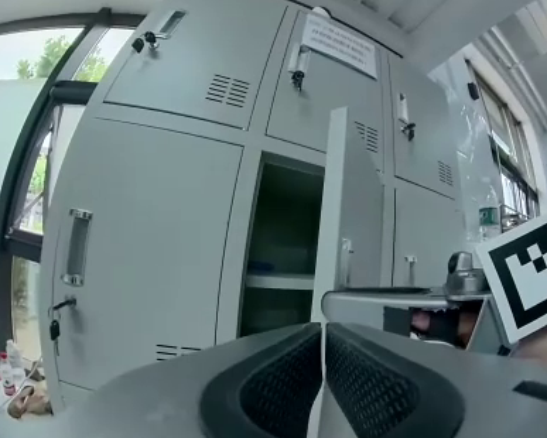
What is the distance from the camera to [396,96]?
462 millimetres

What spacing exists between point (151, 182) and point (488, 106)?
4877mm

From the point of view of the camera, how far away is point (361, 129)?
412 mm

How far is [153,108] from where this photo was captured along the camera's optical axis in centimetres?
31.8

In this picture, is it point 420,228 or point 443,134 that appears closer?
point 420,228

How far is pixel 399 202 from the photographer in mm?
408

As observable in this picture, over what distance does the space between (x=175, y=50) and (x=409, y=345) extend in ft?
1.702

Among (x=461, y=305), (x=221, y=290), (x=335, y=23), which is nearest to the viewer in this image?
(x=461, y=305)

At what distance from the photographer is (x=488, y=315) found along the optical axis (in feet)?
0.263

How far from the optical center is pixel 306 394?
0.261 ft

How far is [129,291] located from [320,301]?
265 millimetres

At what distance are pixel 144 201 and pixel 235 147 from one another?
15.9 centimetres

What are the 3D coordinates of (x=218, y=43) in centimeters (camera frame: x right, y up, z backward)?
(-12.4, 34.7, -36.0)

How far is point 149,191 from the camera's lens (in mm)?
302

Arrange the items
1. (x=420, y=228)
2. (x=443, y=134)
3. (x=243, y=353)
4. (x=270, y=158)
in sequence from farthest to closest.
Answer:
(x=443, y=134), (x=420, y=228), (x=270, y=158), (x=243, y=353)

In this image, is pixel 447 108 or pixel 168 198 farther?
pixel 447 108

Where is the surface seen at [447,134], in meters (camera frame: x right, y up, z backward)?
(0.531, 0.272, -0.504)

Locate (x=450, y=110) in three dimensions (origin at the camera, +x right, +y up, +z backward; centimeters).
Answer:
(62.9, 41.0, -56.6)

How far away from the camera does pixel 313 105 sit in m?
0.391

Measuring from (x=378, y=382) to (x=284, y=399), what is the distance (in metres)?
0.036

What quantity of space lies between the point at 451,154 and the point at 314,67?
0.479 m

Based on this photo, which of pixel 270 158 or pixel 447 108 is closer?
pixel 270 158

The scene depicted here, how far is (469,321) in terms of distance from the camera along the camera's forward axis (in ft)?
0.315
